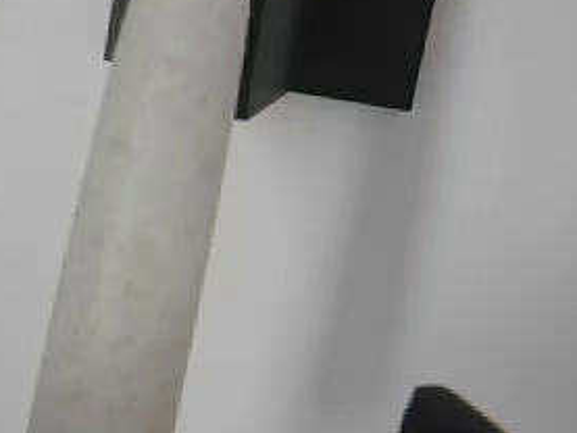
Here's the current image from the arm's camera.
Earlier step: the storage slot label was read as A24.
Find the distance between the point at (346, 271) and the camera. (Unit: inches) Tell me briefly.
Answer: Somewhere near 10.4 in.
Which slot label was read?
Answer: Slot A24
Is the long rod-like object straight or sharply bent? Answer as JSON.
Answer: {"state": "straight"}
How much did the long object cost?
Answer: I can't tell its price from the photo.
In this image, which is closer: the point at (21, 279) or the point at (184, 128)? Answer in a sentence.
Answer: The point at (184, 128) is the nearer one.
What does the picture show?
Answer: A close-up of a pale, rod-like object beside a flat-sided black piece, against a plain white or light grey surface, with a dark shape at the bottom edge.
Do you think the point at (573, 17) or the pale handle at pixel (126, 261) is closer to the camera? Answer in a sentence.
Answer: Pretty sure it's the pale handle at pixel (126, 261).
